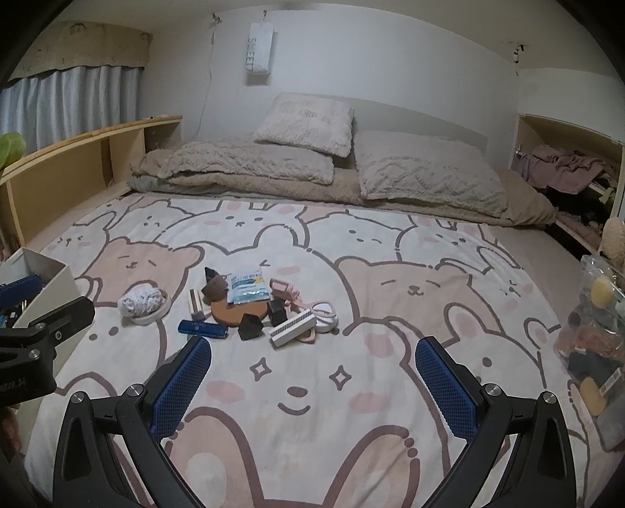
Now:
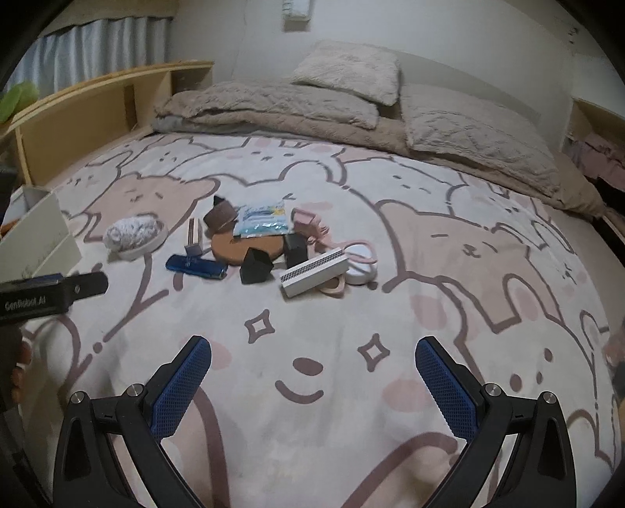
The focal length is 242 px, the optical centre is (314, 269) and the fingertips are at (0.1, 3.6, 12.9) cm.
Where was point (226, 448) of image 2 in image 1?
[254, 453]
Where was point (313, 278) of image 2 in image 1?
[292, 332]
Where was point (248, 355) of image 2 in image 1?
[256, 389]
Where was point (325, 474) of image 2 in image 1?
[319, 458]
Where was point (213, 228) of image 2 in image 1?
[211, 297]
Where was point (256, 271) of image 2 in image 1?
[251, 330]
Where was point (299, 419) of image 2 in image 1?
[296, 426]
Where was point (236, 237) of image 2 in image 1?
[230, 303]
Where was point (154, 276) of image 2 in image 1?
[170, 338]
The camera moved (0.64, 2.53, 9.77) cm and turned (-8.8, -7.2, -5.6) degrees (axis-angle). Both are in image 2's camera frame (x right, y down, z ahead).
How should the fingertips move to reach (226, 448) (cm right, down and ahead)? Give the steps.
Match in image 1: (254, 453)
Lens distortion: too large to triangulate
Estimated depth ≈ 12.1 cm
Right of the camera ≈ -5.9 cm
Down from the camera ≈ 12.0 cm
From the fingertips = (right, down, depth) − fingertips = (-5.9, 12.0, 12.1) − (0.1, 3.6, 12.9) = (-6.0, 8.4, -0.8) cm
Is that point where the fingertips would close? no
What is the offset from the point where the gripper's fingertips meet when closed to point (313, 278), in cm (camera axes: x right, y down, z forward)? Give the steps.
Match in image 1: (292, 332)
Lens distortion: too large to triangulate
Estimated depth ≈ 22.0 cm
Right of the camera = (x − centre x) × depth ÷ focal length = (313 − 314) × 22.0 ÷ 242 = -0.1 cm
Down from the camera = (y − centre y) × depth ÷ focal length = (278 − 269) × 22.0 ÷ 242 = 0.8 cm
From the fingertips = (right, down, depth) − fingertips = (-0.1, 0.8, 22.0) − (0.1, 3.6, 12.9) = (-0.2, -2.8, 9.1) cm
Is that point where the fingertips would close? no
